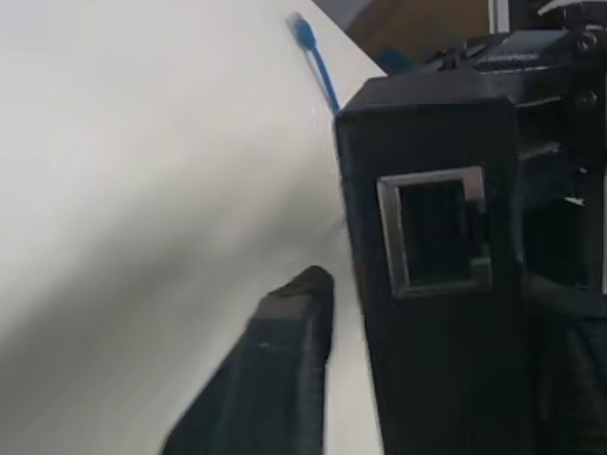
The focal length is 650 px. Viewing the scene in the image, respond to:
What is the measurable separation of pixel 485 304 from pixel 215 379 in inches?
1.37

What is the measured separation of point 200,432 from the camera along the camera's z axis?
0.067m

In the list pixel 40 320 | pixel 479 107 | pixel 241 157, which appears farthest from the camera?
pixel 241 157

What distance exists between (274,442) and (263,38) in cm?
45.7

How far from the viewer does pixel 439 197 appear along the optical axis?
8.1 centimetres

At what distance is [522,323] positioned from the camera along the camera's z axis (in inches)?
3.16

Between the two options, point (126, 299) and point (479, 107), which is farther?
point (126, 299)

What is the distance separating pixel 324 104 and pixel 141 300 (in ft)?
0.969

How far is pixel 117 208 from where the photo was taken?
9.65 inches

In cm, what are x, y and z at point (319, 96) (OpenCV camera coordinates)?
(1.2, -9.7, 48.6)

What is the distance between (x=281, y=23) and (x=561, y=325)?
1.637 ft

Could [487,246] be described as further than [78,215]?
No

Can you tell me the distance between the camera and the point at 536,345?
0.267 feet

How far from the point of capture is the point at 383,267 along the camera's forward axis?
0.275ft

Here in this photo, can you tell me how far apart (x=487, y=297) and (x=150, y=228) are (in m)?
0.188

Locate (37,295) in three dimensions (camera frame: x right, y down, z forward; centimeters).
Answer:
(-7.6, 2.0, 19.4)

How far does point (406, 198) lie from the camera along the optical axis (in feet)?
0.267

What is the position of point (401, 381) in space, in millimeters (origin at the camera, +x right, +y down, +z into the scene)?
(13, 21, 86)

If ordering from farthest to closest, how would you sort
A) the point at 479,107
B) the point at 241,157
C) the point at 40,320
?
the point at 241,157 → the point at 40,320 → the point at 479,107

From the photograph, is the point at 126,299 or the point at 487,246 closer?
the point at 487,246

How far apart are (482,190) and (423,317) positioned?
0.71 inches

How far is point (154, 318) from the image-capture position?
0.722 feet

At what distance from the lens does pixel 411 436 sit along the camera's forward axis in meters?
0.088
